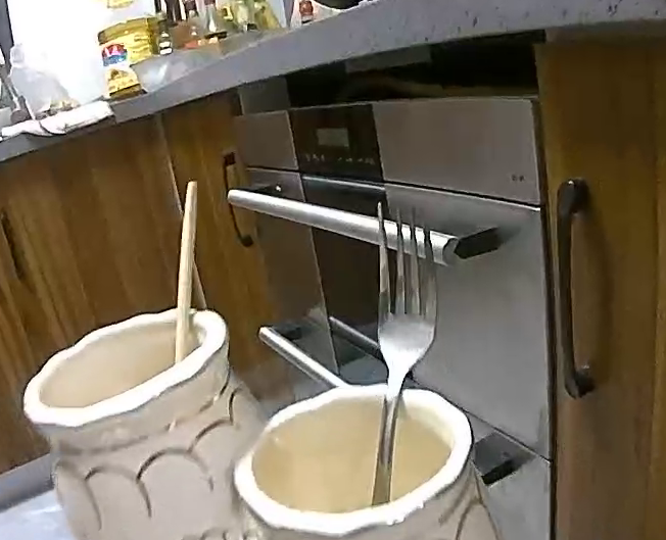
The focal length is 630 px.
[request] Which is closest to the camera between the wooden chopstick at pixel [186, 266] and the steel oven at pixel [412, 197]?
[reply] The wooden chopstick is the nearer one.
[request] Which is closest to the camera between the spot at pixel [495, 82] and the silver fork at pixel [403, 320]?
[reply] The silver fork at pixel [403, 320] is the nearer one.
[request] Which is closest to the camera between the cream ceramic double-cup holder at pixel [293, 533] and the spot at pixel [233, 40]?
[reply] The cream ceramic double-cup holder at pixel [293, 533] is the nearer one.
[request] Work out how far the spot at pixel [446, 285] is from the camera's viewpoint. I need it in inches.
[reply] The spot at pixel [446, 285] sits about 21.4 in away.
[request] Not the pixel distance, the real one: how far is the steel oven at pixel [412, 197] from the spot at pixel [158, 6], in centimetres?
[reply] Estimated: 135.9 cm.
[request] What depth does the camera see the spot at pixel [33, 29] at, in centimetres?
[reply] The depth is 159.1 cm.
